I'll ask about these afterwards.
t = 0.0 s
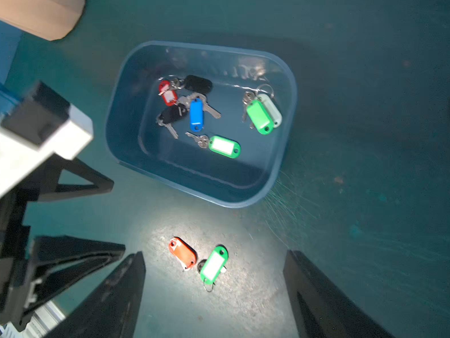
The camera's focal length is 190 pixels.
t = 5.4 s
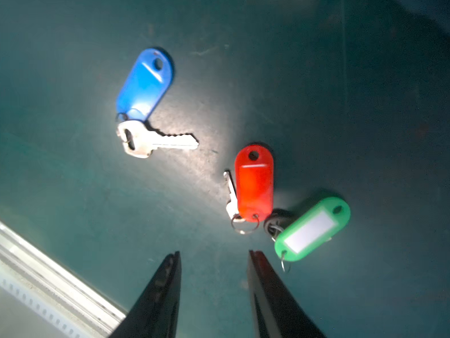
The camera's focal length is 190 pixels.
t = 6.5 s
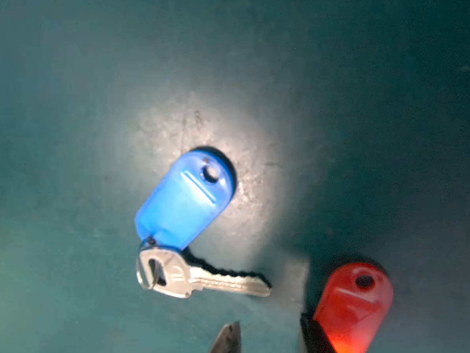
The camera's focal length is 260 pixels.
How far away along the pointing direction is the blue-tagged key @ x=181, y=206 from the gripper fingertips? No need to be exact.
20 millimeters
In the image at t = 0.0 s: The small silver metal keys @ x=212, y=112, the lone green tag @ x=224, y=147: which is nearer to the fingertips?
the lone green tag
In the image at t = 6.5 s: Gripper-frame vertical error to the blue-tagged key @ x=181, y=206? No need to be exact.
up: 43 millimeters
